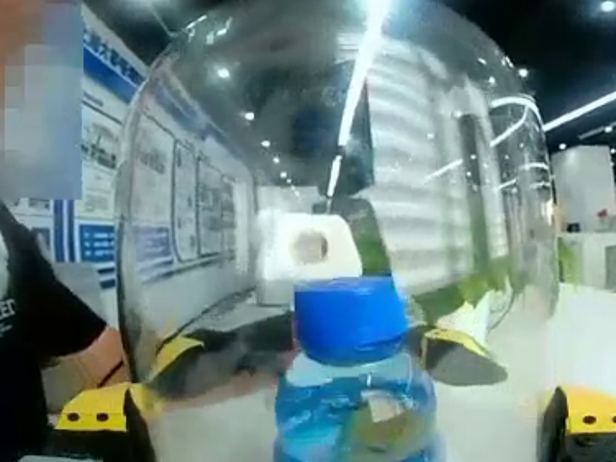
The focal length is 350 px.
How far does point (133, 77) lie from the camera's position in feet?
7.925

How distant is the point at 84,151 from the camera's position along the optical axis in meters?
1.856

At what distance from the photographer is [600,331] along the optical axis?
51.0cm

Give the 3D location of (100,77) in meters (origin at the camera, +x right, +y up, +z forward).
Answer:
(-1.488, 1.045, 1.951)

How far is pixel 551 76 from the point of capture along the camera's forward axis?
2.820 meters

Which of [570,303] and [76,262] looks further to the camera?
[76,262]

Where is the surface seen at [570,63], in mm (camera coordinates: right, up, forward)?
(2649, 1743, 2491)

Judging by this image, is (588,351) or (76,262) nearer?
(588,351)

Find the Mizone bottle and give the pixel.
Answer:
[357,451]

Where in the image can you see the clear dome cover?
(335, 181)

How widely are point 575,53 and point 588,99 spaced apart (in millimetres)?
1012

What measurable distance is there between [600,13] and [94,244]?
4.293m

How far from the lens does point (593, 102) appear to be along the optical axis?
118.94 inches

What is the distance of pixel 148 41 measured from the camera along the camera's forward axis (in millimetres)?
2492

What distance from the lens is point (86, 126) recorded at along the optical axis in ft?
6.106

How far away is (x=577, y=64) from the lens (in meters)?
2.475

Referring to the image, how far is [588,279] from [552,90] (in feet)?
7.307

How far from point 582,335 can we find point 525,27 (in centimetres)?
297.2
